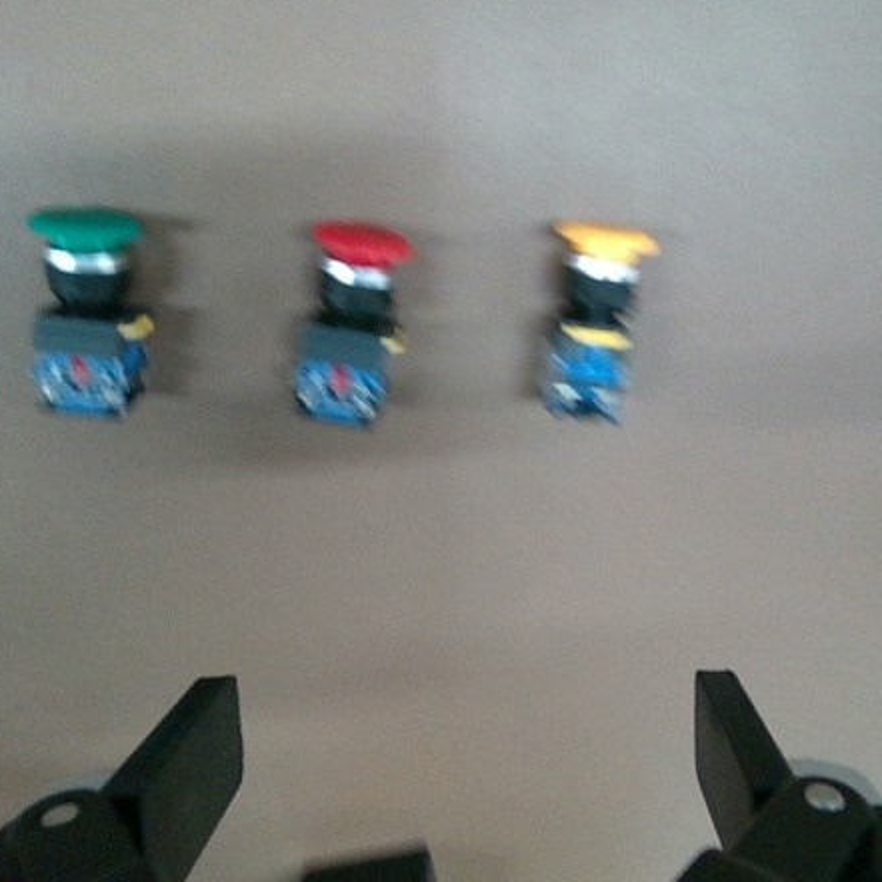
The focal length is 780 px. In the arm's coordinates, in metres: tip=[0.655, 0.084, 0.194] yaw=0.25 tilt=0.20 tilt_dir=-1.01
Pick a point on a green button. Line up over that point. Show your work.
Green button: pixel (77, 231)
Where the gripper would land: (463, 407)
Offset right in the picture ≈ -0.140 m
Offset up in the picture ≈ 0.082 m
Picture right, in the arm's axes = (cos(yaw), sin(yaw)) = (cos(0.25), sin(0.25)) = (0.969, 0.247)
Picture up, in the arm's axes = (-sin(yaw), cos(yaw)) = (-0.247, 0.969)
Move = offset right · picture right + offset up · picture up = -0.140 · (0.969, 0.247) + 0.082 · (-0.247, 0.969) = (-0.156, 0.045) m
Target = tip + move = (0.655, 0.084) + (-0.156, 0.045) = (0.499, 0.129) m
Distance to move = √((-0.156)² + 0.045²) = 0.162 m
Lined up before the move (within 0.02 m)? 0.162 ≥ 0.02, so no
